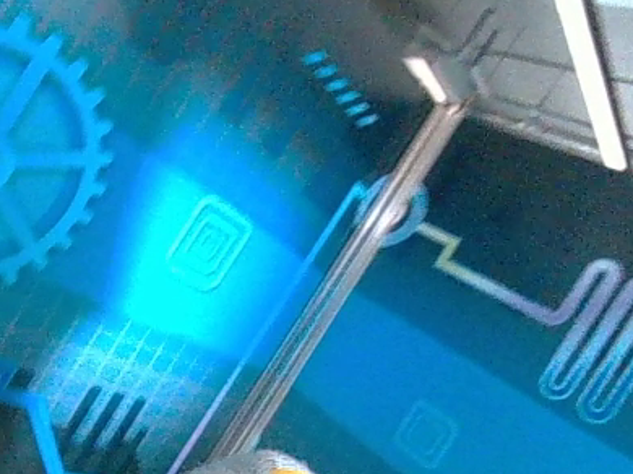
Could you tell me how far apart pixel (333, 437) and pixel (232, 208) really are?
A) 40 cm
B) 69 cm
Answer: A
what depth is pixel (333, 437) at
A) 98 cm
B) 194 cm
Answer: A
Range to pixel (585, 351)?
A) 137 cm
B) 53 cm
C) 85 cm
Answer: C
